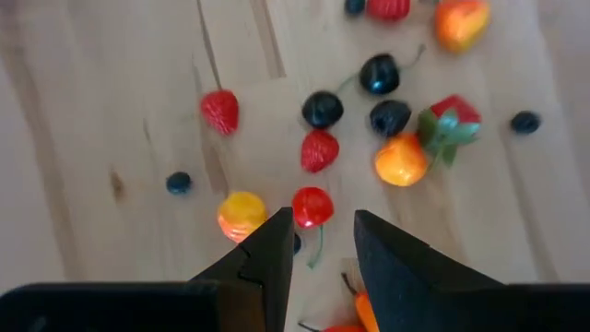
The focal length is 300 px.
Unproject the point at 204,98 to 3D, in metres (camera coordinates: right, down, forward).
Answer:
(-0.057, -0.043, 0.183)

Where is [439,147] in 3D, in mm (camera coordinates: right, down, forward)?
(87, -13, 183)

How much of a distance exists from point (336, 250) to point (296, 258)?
0.090 feet

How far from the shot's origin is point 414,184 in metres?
0.200

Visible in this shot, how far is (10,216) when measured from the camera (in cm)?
19.5

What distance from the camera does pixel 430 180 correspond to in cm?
20.0

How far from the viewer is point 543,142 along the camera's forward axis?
202 millimetres

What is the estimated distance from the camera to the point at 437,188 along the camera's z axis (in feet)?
0.657

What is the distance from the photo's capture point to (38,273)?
0.640ft

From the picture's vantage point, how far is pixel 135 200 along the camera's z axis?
0.646ft

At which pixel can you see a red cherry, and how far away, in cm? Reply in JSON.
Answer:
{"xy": [312, 207], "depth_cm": 18.2}

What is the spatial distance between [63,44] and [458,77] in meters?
0.268

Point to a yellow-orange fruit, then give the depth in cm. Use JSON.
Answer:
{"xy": [241, 214], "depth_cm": 17.3}

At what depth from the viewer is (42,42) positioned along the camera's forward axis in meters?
0.197

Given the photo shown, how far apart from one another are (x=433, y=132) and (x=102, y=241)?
0.224 meters

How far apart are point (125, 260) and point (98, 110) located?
0.102 metres
